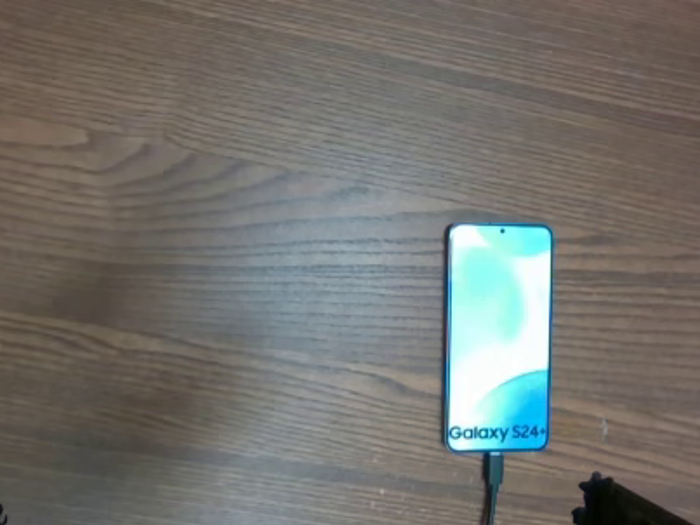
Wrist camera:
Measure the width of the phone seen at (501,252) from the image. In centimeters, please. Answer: 7.5 centimeters
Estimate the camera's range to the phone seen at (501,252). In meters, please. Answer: 0.386 meters
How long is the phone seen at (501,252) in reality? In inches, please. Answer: 6.1 inches
